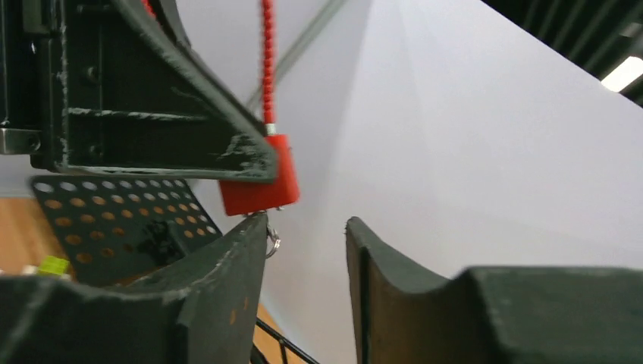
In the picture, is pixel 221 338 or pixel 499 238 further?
pixel 499 238

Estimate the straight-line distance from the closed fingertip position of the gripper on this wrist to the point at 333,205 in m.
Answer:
0.718

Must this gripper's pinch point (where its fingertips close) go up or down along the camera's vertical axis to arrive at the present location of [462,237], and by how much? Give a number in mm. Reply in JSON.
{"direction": "down", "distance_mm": 112}

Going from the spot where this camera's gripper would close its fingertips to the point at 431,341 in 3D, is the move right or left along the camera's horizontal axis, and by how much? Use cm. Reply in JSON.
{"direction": "right", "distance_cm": 2.0}

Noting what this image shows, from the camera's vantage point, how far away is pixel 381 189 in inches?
32.08

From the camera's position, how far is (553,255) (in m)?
0.661

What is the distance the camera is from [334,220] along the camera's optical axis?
0.858m

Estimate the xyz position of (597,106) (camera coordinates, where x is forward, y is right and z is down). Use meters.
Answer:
(0.648, 0.562, -0.148)

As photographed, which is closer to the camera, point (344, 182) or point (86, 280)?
point (86, 280)

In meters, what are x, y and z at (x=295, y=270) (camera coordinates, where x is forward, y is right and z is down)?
(0.893, -0.063, 0.247)

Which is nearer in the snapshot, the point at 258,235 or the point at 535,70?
the point at 258,235

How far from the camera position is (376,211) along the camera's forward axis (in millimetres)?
817

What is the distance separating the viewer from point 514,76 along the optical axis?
2.334ft

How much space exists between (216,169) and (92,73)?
0.188 feet

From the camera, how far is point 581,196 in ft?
2.127

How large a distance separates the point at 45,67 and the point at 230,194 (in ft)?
0.262

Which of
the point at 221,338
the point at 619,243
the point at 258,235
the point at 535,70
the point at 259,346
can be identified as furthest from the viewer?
the point at 259,346

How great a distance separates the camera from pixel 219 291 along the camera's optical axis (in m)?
0.078

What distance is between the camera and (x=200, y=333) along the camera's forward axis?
0.218 ft

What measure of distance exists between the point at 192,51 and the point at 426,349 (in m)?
0.161

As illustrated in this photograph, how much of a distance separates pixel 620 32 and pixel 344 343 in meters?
2.845

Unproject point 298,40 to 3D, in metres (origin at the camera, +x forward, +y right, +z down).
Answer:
(0.907, -0.055, -0.390)

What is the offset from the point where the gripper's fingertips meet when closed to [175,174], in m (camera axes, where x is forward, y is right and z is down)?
(-0.017, -0.052, -0.020)

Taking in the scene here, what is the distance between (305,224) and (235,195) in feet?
2.497

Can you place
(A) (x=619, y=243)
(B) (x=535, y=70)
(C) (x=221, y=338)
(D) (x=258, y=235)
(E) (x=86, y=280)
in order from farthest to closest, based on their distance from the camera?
1. (B) (x=535, y=70)
2. (A) (x=619, y=243)
3. (E) (x=86, y=280)
4. (D) (x=258, y=235)
5. (C) (x=221, y=338)

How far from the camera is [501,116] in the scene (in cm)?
71.7

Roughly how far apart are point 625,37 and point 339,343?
2869 millimetres
